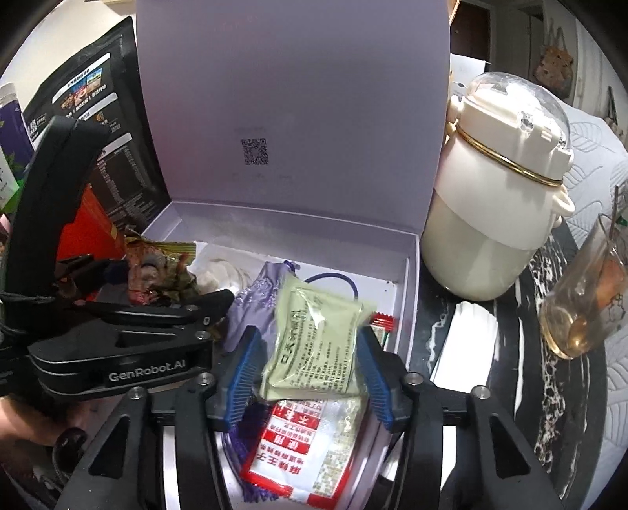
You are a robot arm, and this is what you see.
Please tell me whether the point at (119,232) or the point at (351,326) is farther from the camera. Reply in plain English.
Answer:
In terms of distance to the camera, between the point at (119,232) and the point at (351,326) the larger belongs to the point at (119,232).
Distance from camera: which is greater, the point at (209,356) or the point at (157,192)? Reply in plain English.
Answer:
Of the point at (209,356) and the point at (157,192), the more remote from the camera is the point at (157,192).
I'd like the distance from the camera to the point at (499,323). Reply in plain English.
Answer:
The depth of the point at (499,323) is 14.9 cm.
